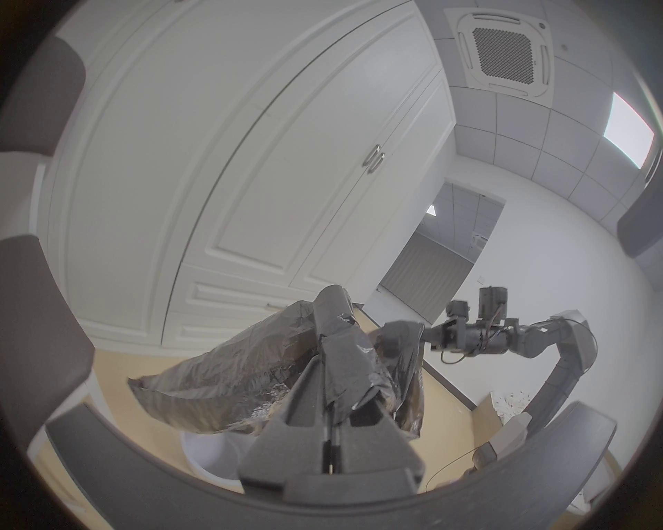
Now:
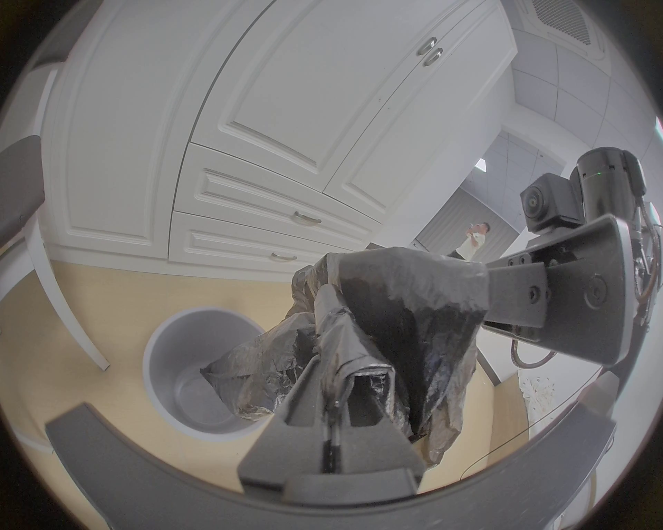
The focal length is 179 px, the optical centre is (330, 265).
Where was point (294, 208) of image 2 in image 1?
[266, 301]
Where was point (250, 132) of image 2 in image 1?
[230, 253]
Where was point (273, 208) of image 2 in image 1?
[249, 303]
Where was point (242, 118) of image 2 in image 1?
[223, 243]
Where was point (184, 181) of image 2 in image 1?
[177, 290]
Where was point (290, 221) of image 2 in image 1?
[263, 310]
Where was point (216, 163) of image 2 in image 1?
[204, 277]
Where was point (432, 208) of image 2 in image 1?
[388, 261]
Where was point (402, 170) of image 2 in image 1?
[353, 256]
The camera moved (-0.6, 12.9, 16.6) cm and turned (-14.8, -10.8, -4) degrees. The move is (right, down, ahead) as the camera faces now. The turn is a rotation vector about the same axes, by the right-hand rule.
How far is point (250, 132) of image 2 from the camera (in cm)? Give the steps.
Match in image 1: (230, 253)
Lens distortion: too large to triangulate
Depth by eye ≈ 33.5 cm
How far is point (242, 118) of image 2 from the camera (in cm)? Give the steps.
Match in image 1: (223, 243)
Lens distortion: too large to triangulate
Depth by eye ≈ 30.2 cm
